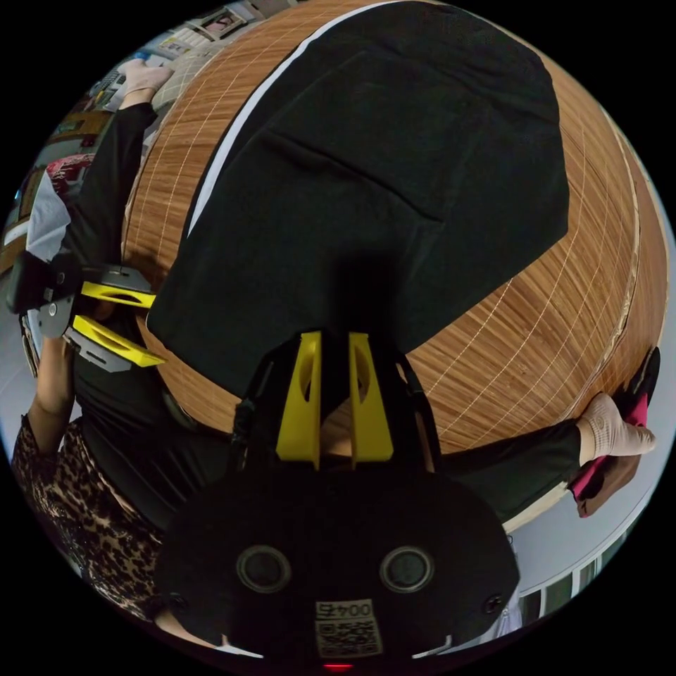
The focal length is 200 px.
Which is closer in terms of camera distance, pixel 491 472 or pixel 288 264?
pixel 288 264

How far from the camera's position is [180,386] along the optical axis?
1.026 ft

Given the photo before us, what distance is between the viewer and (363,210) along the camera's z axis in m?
0.136

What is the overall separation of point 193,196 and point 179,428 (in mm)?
417

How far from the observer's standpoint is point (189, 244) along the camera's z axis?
0.546 feet

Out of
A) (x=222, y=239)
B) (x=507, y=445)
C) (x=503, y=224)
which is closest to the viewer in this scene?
(x=503, y=224)

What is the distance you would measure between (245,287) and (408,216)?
0.160 metres

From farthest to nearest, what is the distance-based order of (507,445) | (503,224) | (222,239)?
(507,445), (222,239), (503,224)

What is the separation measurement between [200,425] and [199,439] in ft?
0.140

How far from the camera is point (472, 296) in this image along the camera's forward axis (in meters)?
0.159

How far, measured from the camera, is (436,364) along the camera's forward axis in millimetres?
212

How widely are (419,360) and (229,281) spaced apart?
219 millimetres

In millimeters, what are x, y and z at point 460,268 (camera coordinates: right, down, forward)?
(105, -68, 151)

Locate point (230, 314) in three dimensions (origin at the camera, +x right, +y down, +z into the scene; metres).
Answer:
(-0.118, -0.032, 0.191)

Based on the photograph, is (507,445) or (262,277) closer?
(262,277)

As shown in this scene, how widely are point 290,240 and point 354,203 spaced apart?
0.062 meters

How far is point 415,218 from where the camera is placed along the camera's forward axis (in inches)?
5.24

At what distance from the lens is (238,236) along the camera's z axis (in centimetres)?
15.6

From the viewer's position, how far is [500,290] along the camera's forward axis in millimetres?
166

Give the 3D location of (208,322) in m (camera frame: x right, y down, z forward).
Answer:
(-0.153, -0.026, 0.197)

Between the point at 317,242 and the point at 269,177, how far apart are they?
0.248 ft

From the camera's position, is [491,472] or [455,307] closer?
[455,307]

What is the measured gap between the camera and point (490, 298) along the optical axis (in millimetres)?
171
